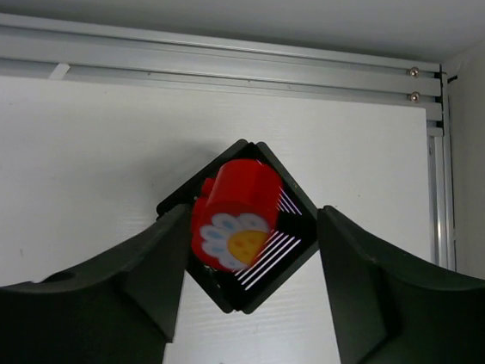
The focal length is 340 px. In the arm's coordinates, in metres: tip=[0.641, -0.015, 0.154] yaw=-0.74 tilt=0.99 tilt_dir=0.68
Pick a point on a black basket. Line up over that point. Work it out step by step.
Black basket: at (242, 290)
Spot straight below the gripper: (250, 210)
Gap right in the picture ≈ 0.009 m (measured in the arm's xy plane; from this camera angle, the point appears left of the landing spot)
Gap up in the picture ≈ -0.051 m
Picture right, in the arm's axes = (cos(yaw), sin(yaw)) = (cos(-0.74), sin(-0.74)) = (0.738, -0.674)
Picture up, in the arm's axes = (-sin(yaw), cos(yaw)) = (0.674, 0.738)
Move = gap right · picture right + gap up · picture up = 0.009 · (0.738, -0.674) + (-0.051) · (0.674, 0.738) = (-0.028, -0.044) m
New position = tip + move = (0.641, -0.015) + (-0.028, -0.044) = (0.613, -0.059) m
Distance to move = √((-0.028)² + (-0.044)²) = 0.052 m
Already lined up (within 0.02 m)? 0.052 ≥ 0.02, so no
